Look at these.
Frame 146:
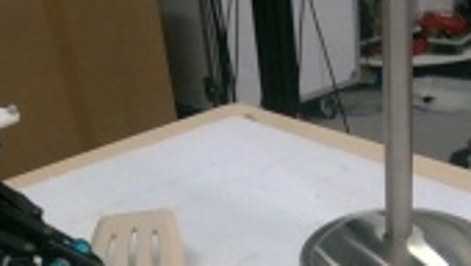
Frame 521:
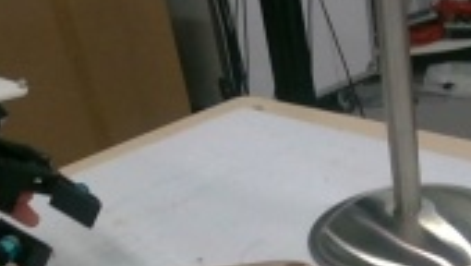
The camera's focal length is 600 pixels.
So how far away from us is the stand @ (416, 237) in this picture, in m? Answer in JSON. {"result_m": 0.423}
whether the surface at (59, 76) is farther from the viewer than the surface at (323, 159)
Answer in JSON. {"result": true}
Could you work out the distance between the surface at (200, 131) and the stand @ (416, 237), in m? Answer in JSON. {"result_m": 0.396}
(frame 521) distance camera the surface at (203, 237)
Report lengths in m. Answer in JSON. {"result_m": 0.501}
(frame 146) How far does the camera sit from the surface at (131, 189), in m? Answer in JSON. {"result_m": 0.646}
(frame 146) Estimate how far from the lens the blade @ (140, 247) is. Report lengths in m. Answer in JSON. {"result_m": 0.456}
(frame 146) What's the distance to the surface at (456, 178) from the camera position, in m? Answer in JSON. {"result_m": 0.572}
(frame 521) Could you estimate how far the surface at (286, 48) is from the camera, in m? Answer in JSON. {"result_m": 1.623}
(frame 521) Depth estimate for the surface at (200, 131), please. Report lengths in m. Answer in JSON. {"result_m": 0.773}
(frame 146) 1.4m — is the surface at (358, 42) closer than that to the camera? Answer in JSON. {"result": false}
